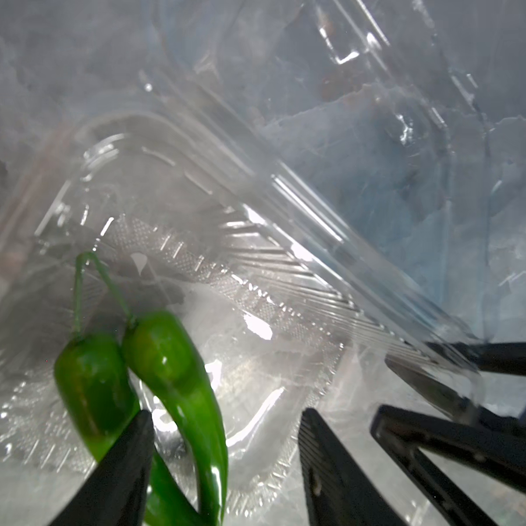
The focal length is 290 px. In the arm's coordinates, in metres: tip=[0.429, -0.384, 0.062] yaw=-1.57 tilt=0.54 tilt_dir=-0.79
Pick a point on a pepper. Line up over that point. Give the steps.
Pepper: pixel (99, 397)
Going straight down, the gripper lands at: (208, 392)
Error right in the image ≈ -0.039 m
Error up in the image ≈ 0.007 m
Image right, in the arm's axes = (cos(yaw), sin(yaw)) = (cos(-1.57), sin(-1.57)) = (0.001, -1.000)
Image up, in the arm's axes = (-sin(yaw), cos(yaw)) = (1.000, 0.001)
Move = error right × image right + error up × image up = -0.039 × (0.001, -1.000) + 0.007 × (1.000, 0.001) = (0.007, 0.039) m
New position = tip + move = (0.429, -0.384) + (0.007, 0.039) = (0.436, -0.345) m
Length of the move = √(0.007² + 0.039²) = 0.040 m
Lined up already (within 0.02 m)? 0.040 ≥ 0.02, so no
